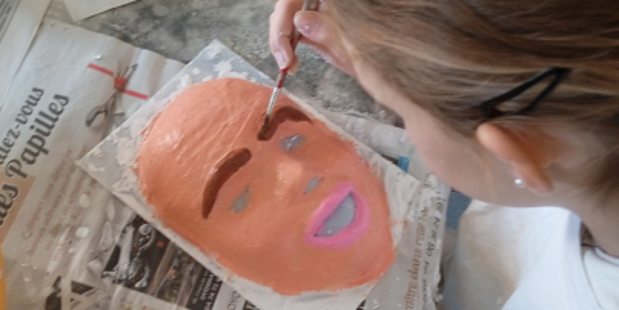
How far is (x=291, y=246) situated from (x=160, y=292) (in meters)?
0.15

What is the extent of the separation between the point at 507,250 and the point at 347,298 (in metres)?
0.20

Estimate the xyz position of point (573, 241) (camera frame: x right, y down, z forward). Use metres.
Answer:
(0.23, 0.07, 0.56)

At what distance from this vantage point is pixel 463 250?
2.64 feet

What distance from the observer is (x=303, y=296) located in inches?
27.8

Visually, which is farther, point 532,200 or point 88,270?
point 88,270

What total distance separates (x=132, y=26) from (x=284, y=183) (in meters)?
0.32

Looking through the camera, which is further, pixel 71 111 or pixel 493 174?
pixel 71 111

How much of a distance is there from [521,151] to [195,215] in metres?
0.42

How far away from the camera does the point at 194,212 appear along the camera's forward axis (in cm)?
71

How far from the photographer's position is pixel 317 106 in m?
0.83

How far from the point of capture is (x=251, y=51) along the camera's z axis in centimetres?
86

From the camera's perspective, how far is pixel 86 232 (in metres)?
0.70

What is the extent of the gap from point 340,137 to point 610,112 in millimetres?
470

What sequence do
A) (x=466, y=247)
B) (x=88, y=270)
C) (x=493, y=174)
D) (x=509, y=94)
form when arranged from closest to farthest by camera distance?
(x=509, y=94), (x=493, y=174), (x=88, y=270), (x=466, y=247)

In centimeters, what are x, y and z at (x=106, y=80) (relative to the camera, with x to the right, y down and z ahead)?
(-26, -10, 80)

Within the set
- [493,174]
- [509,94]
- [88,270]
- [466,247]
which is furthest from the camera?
[466,247]

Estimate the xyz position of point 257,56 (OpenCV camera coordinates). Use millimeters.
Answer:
(-72, -135, 857)

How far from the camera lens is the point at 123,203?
726 mm

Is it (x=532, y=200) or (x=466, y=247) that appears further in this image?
(x=466, y=247)

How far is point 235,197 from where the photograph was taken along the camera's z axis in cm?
72

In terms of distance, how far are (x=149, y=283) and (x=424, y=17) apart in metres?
0.47

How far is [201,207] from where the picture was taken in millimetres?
703
